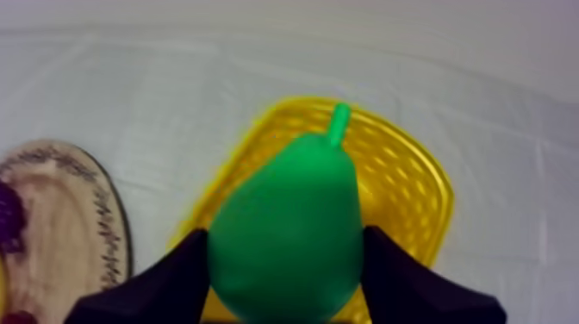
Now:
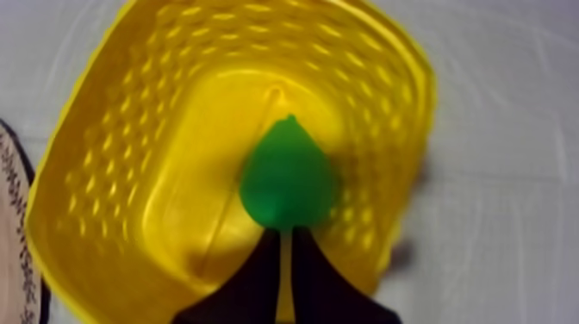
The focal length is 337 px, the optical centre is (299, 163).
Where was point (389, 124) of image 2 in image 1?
[420, 221]
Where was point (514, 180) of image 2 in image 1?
[502, 260]
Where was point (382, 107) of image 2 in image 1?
[416, 208]
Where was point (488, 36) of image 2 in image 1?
[498, 146]
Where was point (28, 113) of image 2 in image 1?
[123, 159]
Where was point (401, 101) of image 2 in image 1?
[430, 207]
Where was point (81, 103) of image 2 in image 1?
[218, 184]
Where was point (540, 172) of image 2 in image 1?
[523, 255]
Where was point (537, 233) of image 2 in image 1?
[515, 300]
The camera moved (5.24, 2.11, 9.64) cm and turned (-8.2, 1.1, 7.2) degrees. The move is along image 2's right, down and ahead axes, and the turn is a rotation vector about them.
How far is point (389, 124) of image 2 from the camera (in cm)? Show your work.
Same point in image 1: (420, 221)
Lens distortion: too large to triangulate
Depth by eye ≈ 19.9 cm
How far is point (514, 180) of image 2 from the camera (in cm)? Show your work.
Same point in image 1: (502, 260)
Lens distortion: too large to triangulate
Depth by eye ≈ 26.3 cm
